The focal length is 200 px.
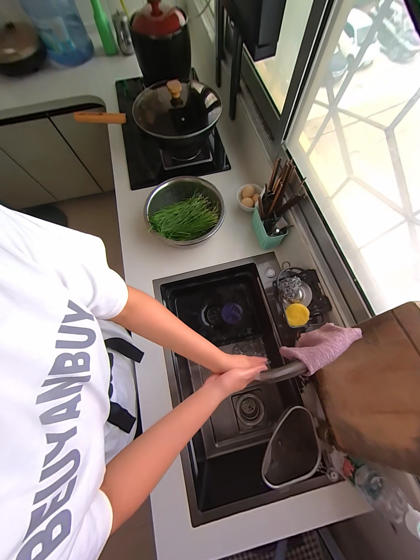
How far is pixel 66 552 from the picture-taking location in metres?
0.209

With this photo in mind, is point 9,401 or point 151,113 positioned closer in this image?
point 9,401

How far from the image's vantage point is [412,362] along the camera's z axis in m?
0.329

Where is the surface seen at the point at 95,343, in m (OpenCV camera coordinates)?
(-0.164, 0.090, 0.280)

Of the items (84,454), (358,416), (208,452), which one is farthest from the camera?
(208,452)

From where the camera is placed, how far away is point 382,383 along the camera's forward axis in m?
0.374

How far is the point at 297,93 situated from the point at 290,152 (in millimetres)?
143

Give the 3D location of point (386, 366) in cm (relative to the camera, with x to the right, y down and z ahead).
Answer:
(33.1, 16.3, 36.7)

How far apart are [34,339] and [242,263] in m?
0.614

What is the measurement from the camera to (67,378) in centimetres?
23.5

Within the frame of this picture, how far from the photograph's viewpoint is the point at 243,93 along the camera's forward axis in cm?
80.8

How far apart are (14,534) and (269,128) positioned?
1.064 meters

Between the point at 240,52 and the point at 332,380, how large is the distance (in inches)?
43.37

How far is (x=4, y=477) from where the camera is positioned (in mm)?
170

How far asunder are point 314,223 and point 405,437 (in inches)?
19.07

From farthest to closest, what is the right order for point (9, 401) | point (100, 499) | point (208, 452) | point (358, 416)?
point (208, 452) > point (358, 416) > point (100, 499) > point (9, 401)

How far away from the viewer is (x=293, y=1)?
50.4cm

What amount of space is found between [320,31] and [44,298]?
67.5 centimetres

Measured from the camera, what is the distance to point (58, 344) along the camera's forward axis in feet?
0.743

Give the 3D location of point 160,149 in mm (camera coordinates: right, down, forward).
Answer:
(-204, -541, 808)

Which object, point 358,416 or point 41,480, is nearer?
point 41,480

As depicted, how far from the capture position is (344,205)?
23.60 inches

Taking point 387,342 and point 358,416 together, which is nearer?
point 387,342
